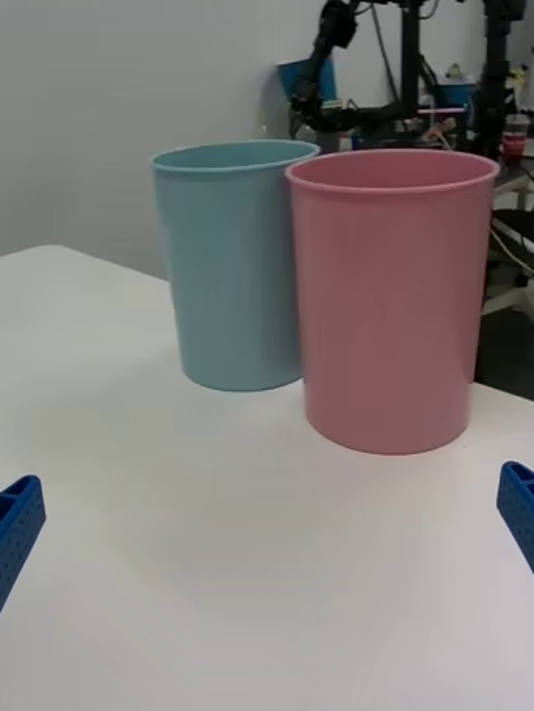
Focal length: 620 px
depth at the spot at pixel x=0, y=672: 13.9 in.
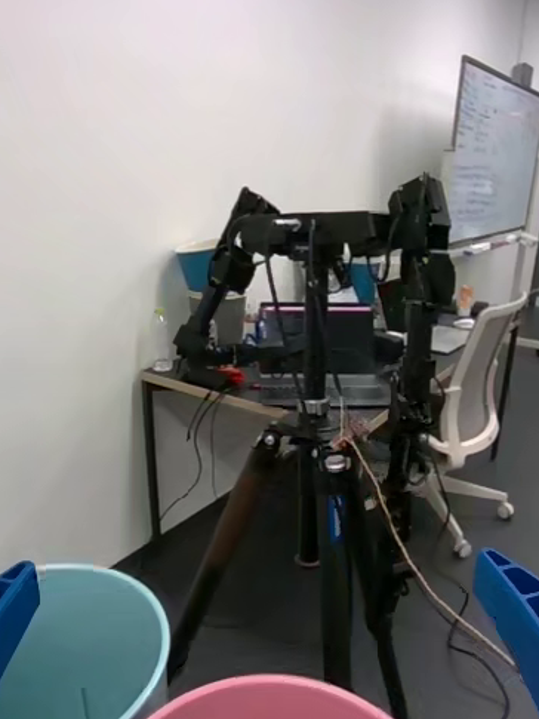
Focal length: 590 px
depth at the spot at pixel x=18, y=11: 55.2 in.
